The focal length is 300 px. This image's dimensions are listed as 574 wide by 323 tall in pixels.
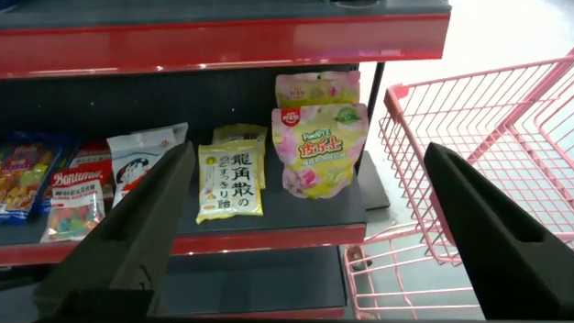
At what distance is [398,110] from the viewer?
0.518 m

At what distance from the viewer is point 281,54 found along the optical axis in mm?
319

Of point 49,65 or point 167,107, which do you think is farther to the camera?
point 167,107

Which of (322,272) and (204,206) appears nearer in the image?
(204,206)

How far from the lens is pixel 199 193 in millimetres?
632

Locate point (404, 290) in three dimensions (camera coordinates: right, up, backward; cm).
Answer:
(39.5, -43.3, -100.7)

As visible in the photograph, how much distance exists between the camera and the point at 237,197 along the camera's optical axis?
61.9 centimetres

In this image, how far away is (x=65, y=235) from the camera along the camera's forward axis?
0.576 m

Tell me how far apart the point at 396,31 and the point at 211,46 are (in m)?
0.194

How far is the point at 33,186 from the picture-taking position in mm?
623

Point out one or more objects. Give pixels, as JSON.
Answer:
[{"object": "pink wire cart", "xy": [518, 155]}]

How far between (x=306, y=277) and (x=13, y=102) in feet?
2.933

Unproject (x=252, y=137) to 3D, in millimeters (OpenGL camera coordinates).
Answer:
(-81, 56, -708)

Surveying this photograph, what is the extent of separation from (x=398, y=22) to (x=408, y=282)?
0.959m

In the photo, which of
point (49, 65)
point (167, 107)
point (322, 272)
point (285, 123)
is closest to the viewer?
point (49, 65)

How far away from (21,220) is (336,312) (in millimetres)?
817

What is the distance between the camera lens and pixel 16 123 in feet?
2.356

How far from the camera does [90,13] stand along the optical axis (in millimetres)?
298
